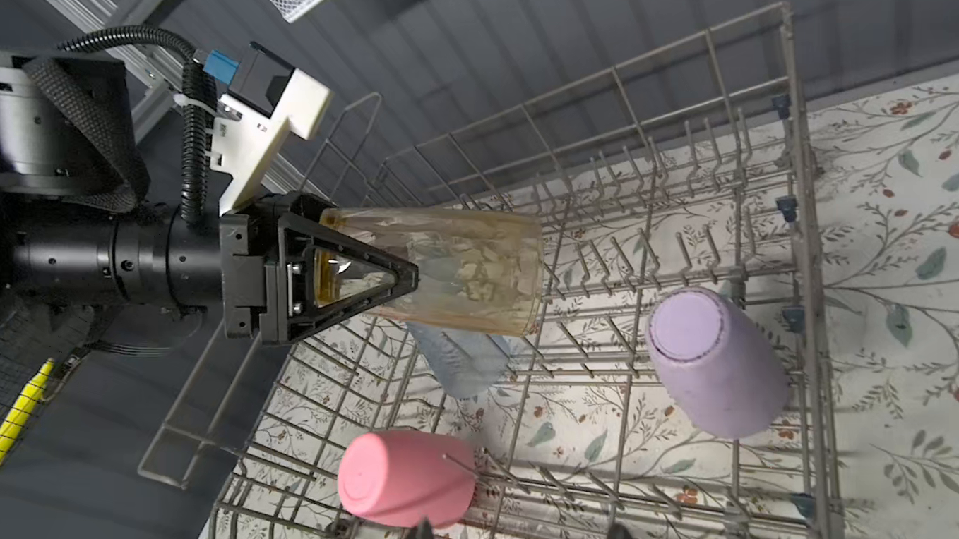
1. The lavender tumbler at (719, 369) width, in mm?
Approximately 66 millimetres.
2. What is the maximum extent of the lavender tumbler at (719, 369), in mm?
Best guess, 115 millimetres.
